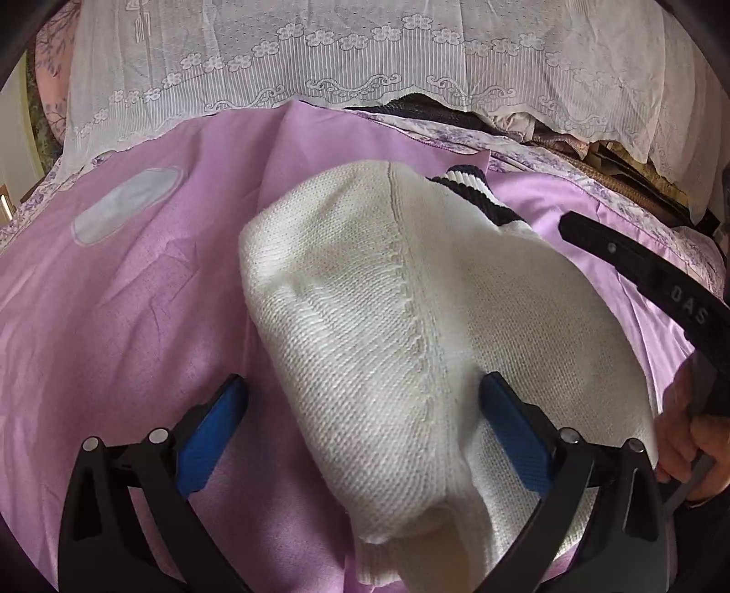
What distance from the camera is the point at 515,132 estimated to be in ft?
1.41

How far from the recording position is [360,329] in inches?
3.81

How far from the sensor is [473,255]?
129 mm

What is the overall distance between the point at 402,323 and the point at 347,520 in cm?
7.8

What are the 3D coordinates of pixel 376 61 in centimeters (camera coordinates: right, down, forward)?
(2.5, -43.7, 38.0)

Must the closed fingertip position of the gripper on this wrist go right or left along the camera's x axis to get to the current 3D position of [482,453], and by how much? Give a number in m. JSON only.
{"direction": "right", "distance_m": 0.044}

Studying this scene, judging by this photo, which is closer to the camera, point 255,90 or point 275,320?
point 275,320

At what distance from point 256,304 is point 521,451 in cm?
10.8

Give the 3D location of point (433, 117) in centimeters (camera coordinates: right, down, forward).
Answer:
(14.0, -36.4, 46.5)

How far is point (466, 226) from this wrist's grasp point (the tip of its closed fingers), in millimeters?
93

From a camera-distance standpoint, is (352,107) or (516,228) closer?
(516,228)

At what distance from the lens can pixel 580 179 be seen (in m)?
0.32

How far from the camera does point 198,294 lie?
0.486 ft

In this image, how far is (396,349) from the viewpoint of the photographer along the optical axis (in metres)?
0.09

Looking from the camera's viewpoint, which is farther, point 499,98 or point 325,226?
point 499,98

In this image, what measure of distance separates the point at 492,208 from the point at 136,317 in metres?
0.24

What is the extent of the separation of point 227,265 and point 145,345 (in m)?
0.07

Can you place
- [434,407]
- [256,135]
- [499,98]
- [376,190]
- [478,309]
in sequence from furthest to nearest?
[499,98] > [256,135] > [376,190] > [478,309] > [434,407]

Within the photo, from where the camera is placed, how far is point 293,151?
229 mm

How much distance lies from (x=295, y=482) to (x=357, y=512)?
31mm

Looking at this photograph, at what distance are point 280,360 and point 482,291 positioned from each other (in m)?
0.09

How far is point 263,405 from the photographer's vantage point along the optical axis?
0.338 feet

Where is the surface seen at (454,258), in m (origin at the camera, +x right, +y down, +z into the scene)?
(0.043, -0.019, 0.127)

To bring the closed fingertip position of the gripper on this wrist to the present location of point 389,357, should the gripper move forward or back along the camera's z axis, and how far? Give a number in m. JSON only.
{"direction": "back", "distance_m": 0.039}

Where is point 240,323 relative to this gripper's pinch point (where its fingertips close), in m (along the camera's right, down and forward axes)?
(-0.064, -0.022, 0.005)

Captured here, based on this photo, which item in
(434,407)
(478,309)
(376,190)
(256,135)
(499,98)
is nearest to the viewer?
(434,407)

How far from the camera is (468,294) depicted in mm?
118
